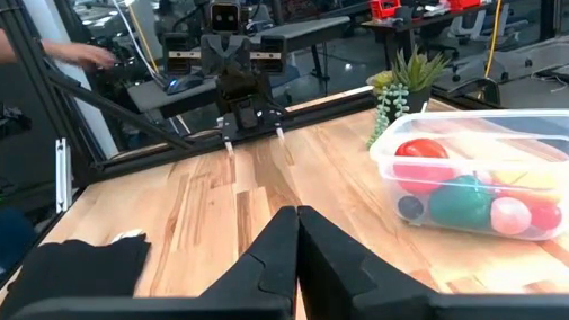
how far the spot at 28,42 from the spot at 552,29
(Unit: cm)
The spot at 552,29 lies at a distance from the spot at 28,42 of about 475 centimetres.

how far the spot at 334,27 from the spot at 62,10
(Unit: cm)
The spot at 62,10 lies at a distance from the spot at 334,27 of about 360 centimetres.

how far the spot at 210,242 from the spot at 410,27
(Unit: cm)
The spot at 410,27 lies at a distance from the spot at 210,242 of about 229 centimetres.

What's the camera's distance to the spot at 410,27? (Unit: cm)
The spot at 410,27 appears at a camera distance of 234 centimetres.

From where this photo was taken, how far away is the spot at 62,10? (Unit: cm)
The spot at 62,10 sits 323 centimetres from the camera.

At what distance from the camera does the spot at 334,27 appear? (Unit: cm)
From where the picture was taken, the spot at 334,27 is about 57 centimetres away.

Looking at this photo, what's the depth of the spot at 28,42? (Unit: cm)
The camera sees the spot at 28,42 at a depth of 63 centimetres.

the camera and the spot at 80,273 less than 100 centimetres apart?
Yep.

